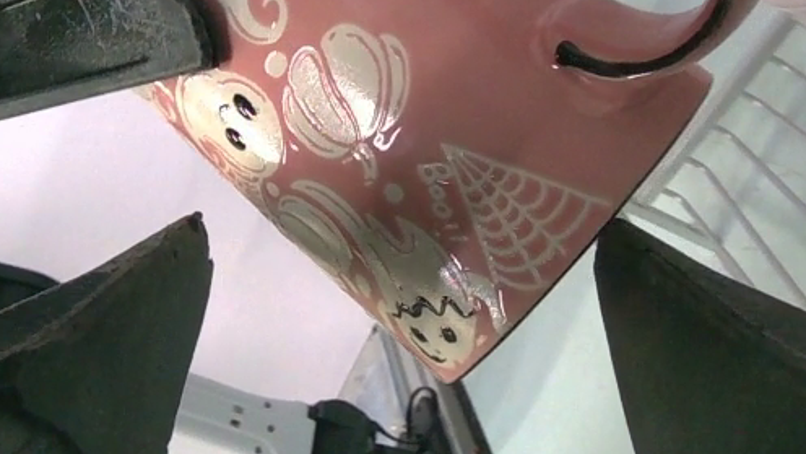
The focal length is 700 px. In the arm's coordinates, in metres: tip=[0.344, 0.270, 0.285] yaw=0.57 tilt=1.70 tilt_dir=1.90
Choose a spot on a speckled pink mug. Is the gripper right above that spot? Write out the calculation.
Speckled pink mug: pixel (444, 106)
Where the gripper would land: (401, 227)
Error right in the image ≈ 0.039 m
Error up in the image ≈ -0.017 m, ignoring height (the point only appears above the landing spot because of the viewpoint)
Image right, in the arm's axes = (cos(yaw), sin(yaw)) = (cos(0.57), sin(0.57)) = (0.842, 0.540)
Image up, in the arm's axes = (-sin(yaw), cos(yaw)) = (-0.540, 0.842)
Move = error right × image right + error up × image up = 0.039 × (0.842, 0.540) + (-0.017) × (-0.540, 0.842) = (0.042, 0.007) m
New position = tip + move = (0.344, 0.270) + (0.042, 0.007) = (0.386, 0.277) m
Distance to move = √(0.042² + 0.007²) = 0.043 m
Lined up (within 0.02 m)? 0.043 ≥ 0.02, so no
